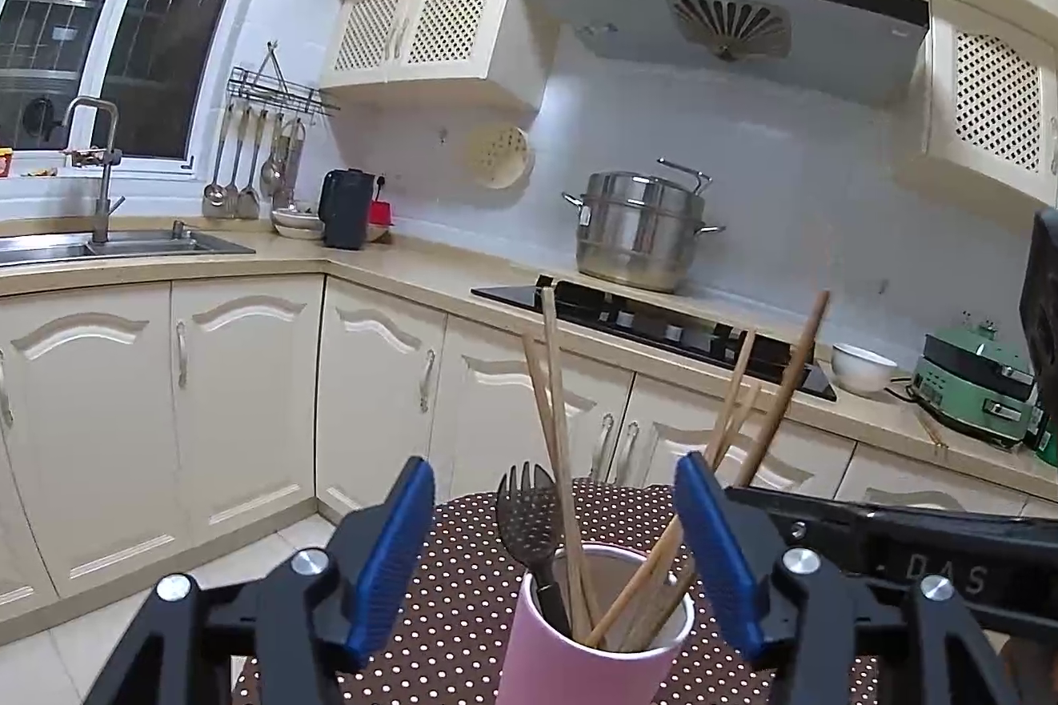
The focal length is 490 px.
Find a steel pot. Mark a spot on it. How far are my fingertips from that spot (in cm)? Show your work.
Where the fingertips would meet: pixel (551, 468), depth ~ 13.1 cm
Steel pot: pixel (639, 229), depth ~ 103.2 cm
Ahead = object depth - fingertip depth = 103.2 - 13.1 = 90.1 cm
Right of the fingertips ~ 18.7 cm
Down from the fingertips ~ -27.2 cm
Distance = sqrt(ahead**2 + right**2 + down**2) = sqrt(90.1**2 + 18.7**2 + (-27.2)**2) = 96.0 cm
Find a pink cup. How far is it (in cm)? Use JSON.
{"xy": [568, 702], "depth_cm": 17.7}
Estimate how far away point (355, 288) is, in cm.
111.2
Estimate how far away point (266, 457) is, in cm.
111.4
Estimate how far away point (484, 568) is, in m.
0.356
